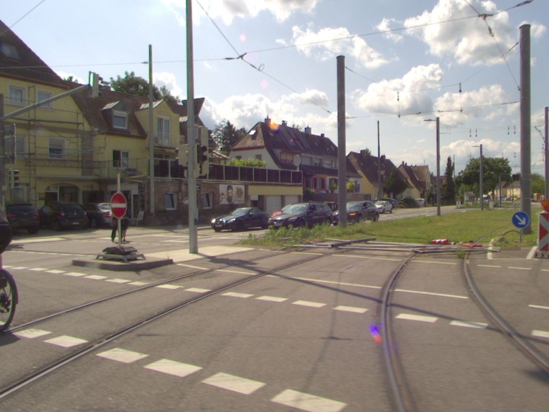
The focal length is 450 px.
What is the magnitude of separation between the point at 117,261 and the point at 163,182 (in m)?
21.0

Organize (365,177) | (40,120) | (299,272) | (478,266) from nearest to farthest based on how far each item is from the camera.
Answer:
1. (299,272)
2. (478,266)
3. (40,120)
4. (365,177)

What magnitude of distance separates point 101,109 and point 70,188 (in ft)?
20.0

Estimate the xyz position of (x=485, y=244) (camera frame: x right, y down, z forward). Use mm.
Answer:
(7821, 1352, 15924)

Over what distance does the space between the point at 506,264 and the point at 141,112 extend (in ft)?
105

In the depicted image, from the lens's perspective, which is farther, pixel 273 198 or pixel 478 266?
pixel 273 198

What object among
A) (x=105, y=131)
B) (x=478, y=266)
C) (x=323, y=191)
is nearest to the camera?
(x=478, y=266)

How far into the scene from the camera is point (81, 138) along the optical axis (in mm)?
32195

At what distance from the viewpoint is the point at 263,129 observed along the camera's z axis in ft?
182

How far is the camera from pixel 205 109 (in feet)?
45.2

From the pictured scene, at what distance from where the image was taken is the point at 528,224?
15.3 m

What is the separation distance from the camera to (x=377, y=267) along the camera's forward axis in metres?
10.5

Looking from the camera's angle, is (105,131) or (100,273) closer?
(100,273)

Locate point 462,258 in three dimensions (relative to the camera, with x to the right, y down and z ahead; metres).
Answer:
(5.18, 1.39, 11.90)

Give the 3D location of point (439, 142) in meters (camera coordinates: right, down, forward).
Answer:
(14.88, -5.48, 39.14)

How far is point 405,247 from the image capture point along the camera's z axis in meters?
14.8

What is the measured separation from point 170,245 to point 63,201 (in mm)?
18096

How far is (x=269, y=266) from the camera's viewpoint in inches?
417

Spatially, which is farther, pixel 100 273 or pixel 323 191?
pixel 323 191

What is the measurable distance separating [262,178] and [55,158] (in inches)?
630

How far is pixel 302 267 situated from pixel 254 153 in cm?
4428

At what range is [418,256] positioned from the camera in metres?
12.4

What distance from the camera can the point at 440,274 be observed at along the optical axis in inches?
363
